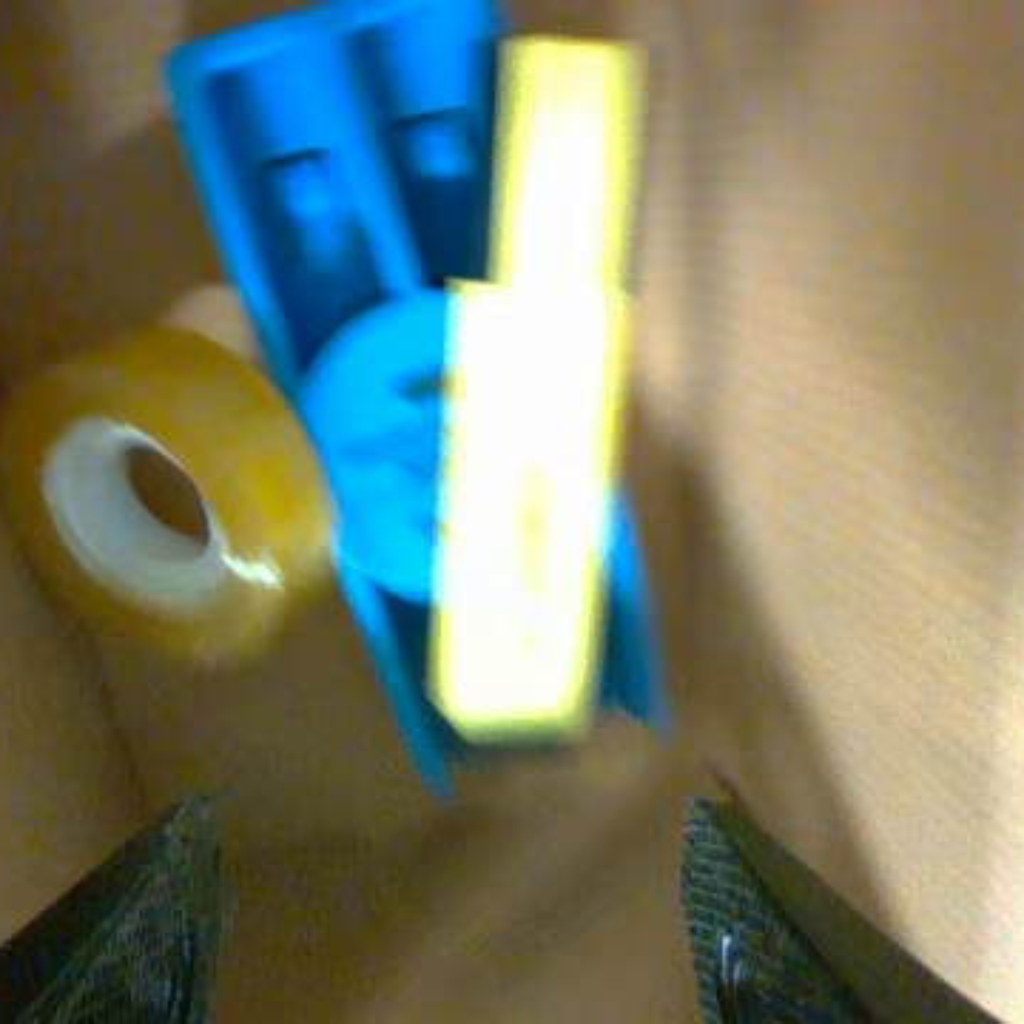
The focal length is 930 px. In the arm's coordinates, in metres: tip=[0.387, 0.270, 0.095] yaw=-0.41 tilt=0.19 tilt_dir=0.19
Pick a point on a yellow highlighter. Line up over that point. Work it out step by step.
Yellow highlighter: at (539, 325)
Where the gripper would land: (392, 572)
Offset right in the picture: about 0.022 m
Offset up in the picture: about 0.044 m
Picture right, in the arm's axes = (cos(yaw), sin(yaw)) = (cos(-0.41), sin(-0.41)) = (0.917, -0.399)
Picture up, in the arm's axes = (-sin(yaw), cos(yaw)) = (0.399, 0.917)
Move = offset right * picture right + offset up * picture up = 0.022 * (0.917, -0.399) + 0.044 * (0.399, 0.917) = (0.038, 0.032) m
New position = tip + move = (0.387, 0.270) + (0.038, 0.032) = (0.425, 0.302) m
Length of the move = sqrt(0.038^2 + 0.032^2) = 0.050 m
Already lined up (within 0.02 m)? 0.050 >= 0.02, so no
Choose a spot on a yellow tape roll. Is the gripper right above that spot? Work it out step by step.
Yellow tape roll: at (160, 470)
Where the gripper would land: (392, 572)
Offset right in the picture: about -0.040 m
Offset up in the picture: about 0.017 m
Picture right, in the arm's axes = (cos(yaw), sin(yaw)) = (cos(-0.41), sin(-0.41)) = (0.917, -0.399)
Picture up, in the arm's axes = (-sin(yaw), cos(yaw)) = (0.399, 0.917)
Move = offset right * picture right + offset up * picture up = -0.040 * (0.917, -0.399) + 0.017 * (0.399, 0.917) = (-0.030, 0.032) m
New position = tip + move = (0.387, 0.270) + (-0.030, 0.032) = (0.357, 0.302) m
Length of the move = sqrt((-0.030)^2 + 0.032^2) = 0.044 m
Lined up (within 0.02 m)? 0.044 >= 0.02, so no
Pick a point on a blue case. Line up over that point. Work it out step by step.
Blue case: at (337, 95)
Where the gripper would land: (392, 572)
Offset right in the picture: about -0.007 m
Offset up in the picture: about 0.080 m
Picture right, in the arm's axes = (cos(yaw), sin(yaw)) = (cos(-0.41), sin(-0.41)) = (0.917, -0.399)
Picture up, in the arm's axes = (-sin(yaw), cos(yaw)) = (0.399, 0.917)
Move = offset right * picture right + offset up * picture up = -0.007 * (0.917, -0.399) + 0.080 * (0.399, 0.917) = (0.026, 0.076) m
New position = tip + move = (0.387, 0.270) + (0.026, 0.076) = (0.413, 0.346) m
Length of the move = sqrt(0.026^2 + 0.076^2) = 0.080 m
Already lined up (within 0.02 m)? 0.080 >= 0.02, so no
